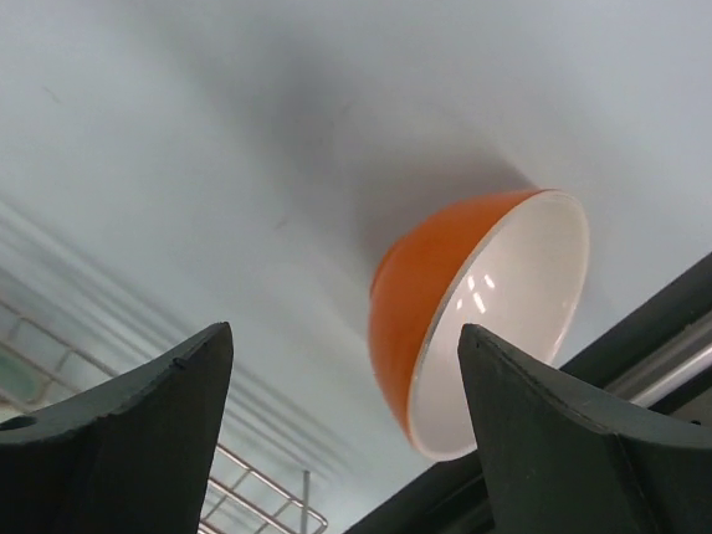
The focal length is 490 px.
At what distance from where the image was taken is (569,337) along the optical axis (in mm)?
257

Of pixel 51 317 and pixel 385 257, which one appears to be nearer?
pixel 385 257

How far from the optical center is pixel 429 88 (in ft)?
0.72

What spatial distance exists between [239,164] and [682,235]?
0.22 meters

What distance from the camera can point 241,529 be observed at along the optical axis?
12.71 inches

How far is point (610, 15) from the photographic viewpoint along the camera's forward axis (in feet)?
0.67

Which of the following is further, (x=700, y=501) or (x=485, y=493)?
(x=485, y=493)

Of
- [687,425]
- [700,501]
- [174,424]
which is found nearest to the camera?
[700,501]

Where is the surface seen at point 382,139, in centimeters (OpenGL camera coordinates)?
(1.2, 5.9, -22.7)

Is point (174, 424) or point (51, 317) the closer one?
point (174, 424)

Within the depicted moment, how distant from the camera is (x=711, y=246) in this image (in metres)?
0.23

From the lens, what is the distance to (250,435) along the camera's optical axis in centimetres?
29.3

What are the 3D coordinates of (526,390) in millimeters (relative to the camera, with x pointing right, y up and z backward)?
(33, -24, -94)

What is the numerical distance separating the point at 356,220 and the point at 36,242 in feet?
0.57

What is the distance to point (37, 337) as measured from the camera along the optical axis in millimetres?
279

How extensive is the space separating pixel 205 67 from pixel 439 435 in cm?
19.5

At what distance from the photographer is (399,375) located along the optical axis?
0.579 ft

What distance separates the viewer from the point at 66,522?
0.209 feet

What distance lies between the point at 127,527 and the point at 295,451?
0.741 ft

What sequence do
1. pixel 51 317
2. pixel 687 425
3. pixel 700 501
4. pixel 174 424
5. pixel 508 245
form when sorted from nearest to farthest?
pixel 700 501 < pixel 687 425 < pixel 174 424 < pixel 508 245 < pixel 51 317

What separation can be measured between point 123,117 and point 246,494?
0.780 feet

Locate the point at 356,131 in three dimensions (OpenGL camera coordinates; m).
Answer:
(0.000, 0.063, -0.227)

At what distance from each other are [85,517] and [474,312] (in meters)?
0.21
